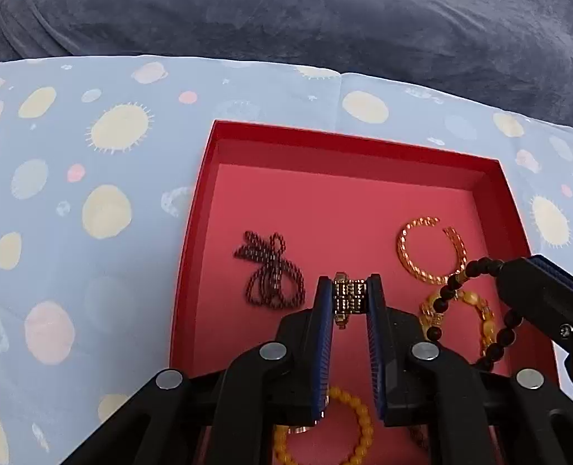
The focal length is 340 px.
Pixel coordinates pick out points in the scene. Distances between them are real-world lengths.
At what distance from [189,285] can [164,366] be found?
60 millimetres

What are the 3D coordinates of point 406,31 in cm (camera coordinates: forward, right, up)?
(64.6, 26.0, 45.8)

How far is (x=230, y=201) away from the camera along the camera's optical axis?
0.858 feet

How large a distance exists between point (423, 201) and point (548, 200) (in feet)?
0.57

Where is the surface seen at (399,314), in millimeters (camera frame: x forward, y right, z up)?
(95, 32, -25)

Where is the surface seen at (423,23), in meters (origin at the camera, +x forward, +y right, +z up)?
(0.632, 0.300, 0.479)

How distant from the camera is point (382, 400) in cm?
7.0

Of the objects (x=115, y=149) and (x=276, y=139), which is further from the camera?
(x=115, y=149)

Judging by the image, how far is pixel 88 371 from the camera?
0.19 metres

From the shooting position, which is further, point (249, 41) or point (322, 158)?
point (249, 41)

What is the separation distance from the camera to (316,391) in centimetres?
7.5

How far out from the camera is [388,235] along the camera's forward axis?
10.32 inches

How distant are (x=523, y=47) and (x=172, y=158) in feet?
2.95

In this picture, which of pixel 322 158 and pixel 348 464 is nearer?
pixel 348 464

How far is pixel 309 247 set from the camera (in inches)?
9.90

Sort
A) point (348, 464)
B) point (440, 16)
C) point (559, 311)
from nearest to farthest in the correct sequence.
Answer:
point (559, 311) → point (348, 464) → point (440, 16)

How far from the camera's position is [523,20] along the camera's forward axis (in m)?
0.66

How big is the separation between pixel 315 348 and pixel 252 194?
19.3cm

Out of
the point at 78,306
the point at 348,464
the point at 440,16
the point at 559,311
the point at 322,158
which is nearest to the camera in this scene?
the point at 559,311

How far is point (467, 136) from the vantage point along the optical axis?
33.6cm

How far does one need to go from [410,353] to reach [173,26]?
0.80 m

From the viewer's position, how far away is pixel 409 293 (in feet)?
0.79

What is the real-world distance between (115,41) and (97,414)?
0.79m
